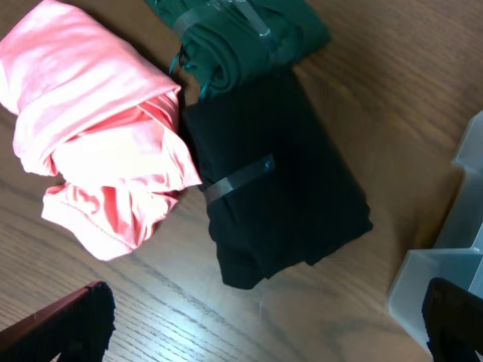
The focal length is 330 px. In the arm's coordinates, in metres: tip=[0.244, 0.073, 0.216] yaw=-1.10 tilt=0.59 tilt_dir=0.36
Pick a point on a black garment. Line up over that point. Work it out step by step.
Black garment: at (287, 217)
Going straight down, the gripper lands at: (245, 250)
Offset right in the image ≈ 0.035 m
Offset up in the image ≈ 0.026 m
Image right, in the arm's axes = (cos(yaw), sin(yaw)) = (cos(-1.10), sin(-1.10)) = (0.454, -0.891)
Image up, in the arm's axes = (-sin(yaw), cos(yaw)) = (0.891, 0.454)
Move = offset right · image right + offset up · image up = 0.035 · (0.454, -0.891) + 0.026 · (0.891, 0.454) = (0.039, -0.019) m
Target = tip + move = (0.244, 0.073) + (0.039, -0.019) = (0.283, 0.054) m
Length of the move = √(0.039² + (-0.019)²) = 0.043 m
Lined up before the move (within 0.02 m)? 0.043 ≥ 0.02, so no
